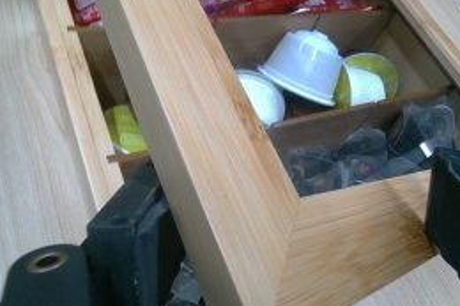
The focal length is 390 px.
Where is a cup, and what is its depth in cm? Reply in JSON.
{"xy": [303, 64], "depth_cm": 21.8}
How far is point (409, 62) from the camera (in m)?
0.267
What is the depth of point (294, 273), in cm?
7.5
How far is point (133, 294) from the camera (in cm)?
6.7
